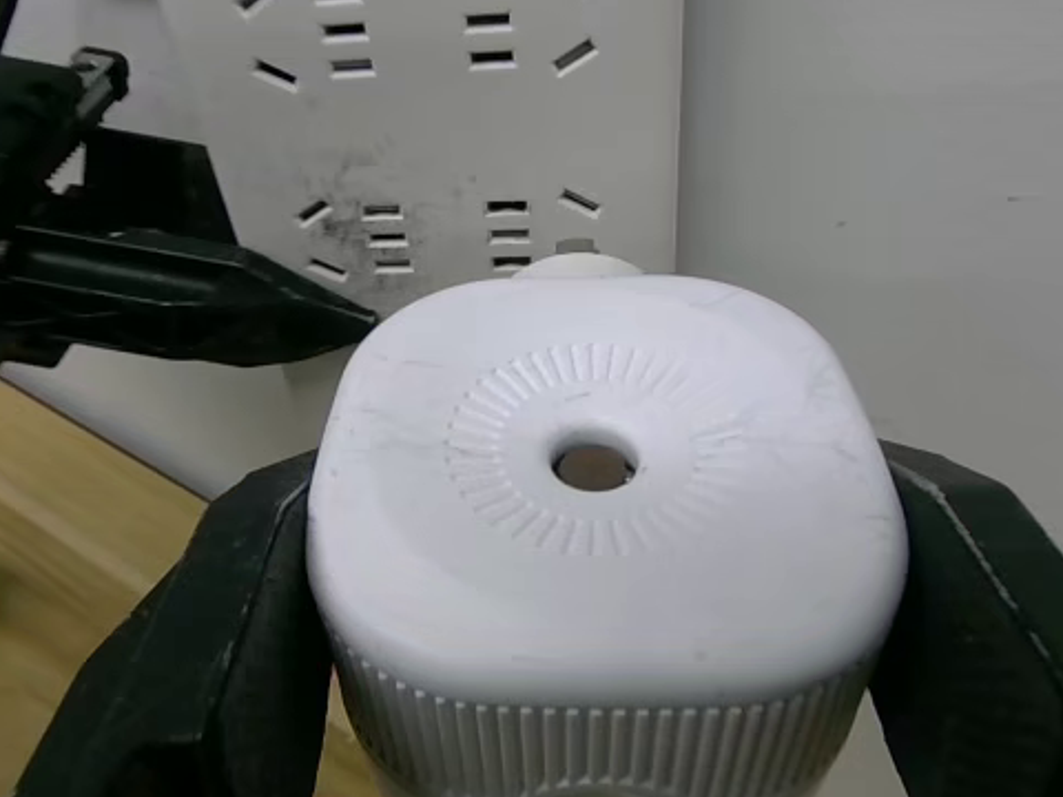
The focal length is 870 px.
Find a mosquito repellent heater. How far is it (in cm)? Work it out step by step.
Location: (605, 536)
Edges: (335, 663), (897, 493)
Size in the image = sqrt((897 - 335)^2 + (663 - 493)^2) = 587 px
Real size: about 5.2 cm
Depth = focal length * real size / size in the image = 870 * 5.2 / 587 = 7.7 cm
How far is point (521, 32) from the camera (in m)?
0.15
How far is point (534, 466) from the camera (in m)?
0.08
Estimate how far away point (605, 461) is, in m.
0.09
